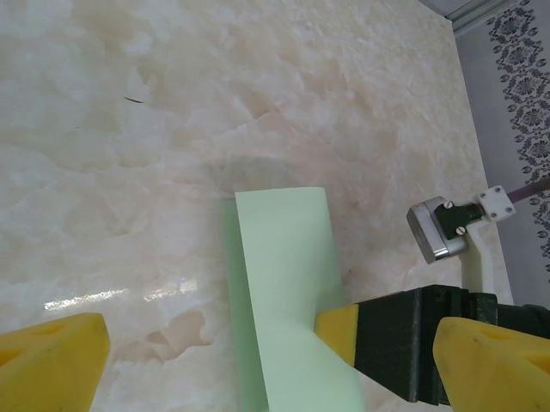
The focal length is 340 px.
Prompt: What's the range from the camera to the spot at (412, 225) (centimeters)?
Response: 22.6

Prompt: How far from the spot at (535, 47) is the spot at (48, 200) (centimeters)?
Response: 78.8

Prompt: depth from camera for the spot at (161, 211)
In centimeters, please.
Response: 22.9

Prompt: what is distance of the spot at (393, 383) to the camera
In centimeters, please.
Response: 17.4

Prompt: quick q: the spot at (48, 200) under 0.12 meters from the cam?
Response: No

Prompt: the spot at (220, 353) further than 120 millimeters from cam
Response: Yes

